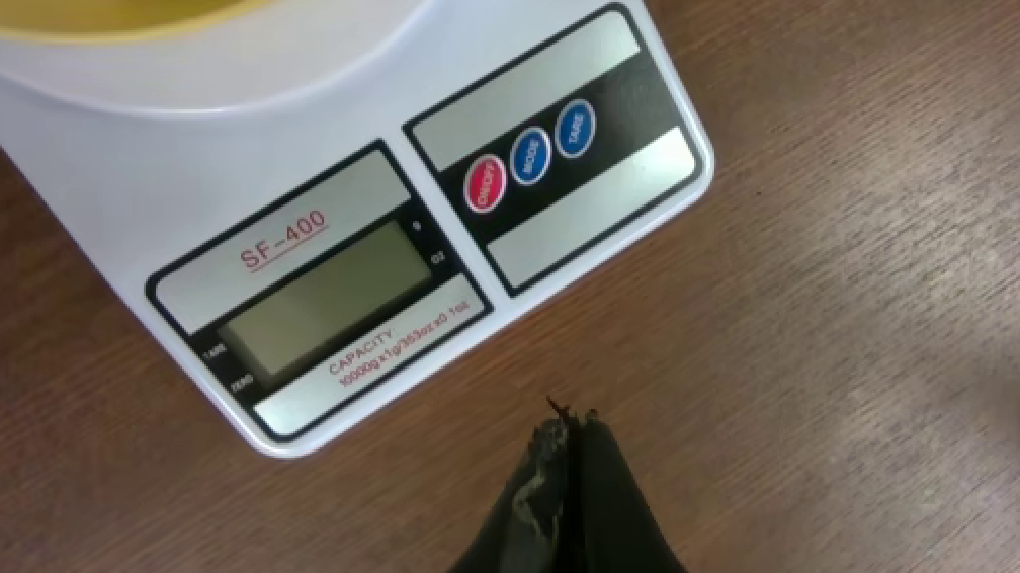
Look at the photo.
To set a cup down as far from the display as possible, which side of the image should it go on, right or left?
right
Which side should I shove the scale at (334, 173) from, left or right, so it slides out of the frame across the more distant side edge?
left
